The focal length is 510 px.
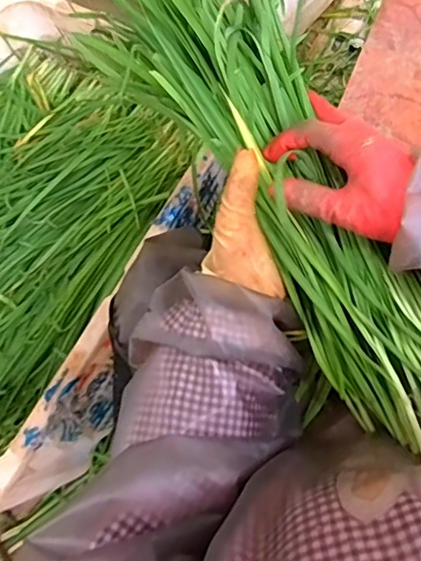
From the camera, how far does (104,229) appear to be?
0.773 meters

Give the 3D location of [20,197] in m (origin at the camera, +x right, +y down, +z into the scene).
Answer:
(-0.278, -0.133, 0.804)

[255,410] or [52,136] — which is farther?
[52,136]

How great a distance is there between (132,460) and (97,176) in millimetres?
539

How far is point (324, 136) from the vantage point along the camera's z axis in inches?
13.63

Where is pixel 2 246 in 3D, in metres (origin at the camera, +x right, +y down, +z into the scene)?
(-0.299, -0.060, 0.810)

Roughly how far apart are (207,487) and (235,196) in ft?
0.653

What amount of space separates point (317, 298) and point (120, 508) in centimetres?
18.8

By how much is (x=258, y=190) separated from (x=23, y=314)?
53.3 cm

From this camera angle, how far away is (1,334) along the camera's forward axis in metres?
0.812

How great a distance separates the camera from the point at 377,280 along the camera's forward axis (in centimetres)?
37.7

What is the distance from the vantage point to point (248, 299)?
0.389 m

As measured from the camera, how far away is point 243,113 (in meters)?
0.391

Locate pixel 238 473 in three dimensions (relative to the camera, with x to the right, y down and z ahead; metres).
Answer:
(0.023, 0.126, 0.380)

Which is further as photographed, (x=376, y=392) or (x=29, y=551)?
(x=376, y=392)

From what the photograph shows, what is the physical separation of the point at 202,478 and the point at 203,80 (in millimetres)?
294

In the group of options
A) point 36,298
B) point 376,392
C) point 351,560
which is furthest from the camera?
point 36,298

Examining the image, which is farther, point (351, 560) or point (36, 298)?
point (36, 298)

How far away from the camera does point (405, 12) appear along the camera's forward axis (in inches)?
26.08

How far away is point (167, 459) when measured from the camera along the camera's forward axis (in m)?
0.379

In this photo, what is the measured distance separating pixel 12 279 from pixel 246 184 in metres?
0.539

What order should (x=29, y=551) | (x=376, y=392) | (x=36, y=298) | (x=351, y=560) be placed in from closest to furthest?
(x=351, y=560)
(x=29, y=551)
(x=376, y=392)
(x=36, y=298)

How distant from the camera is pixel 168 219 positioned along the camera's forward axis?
2.158 feet
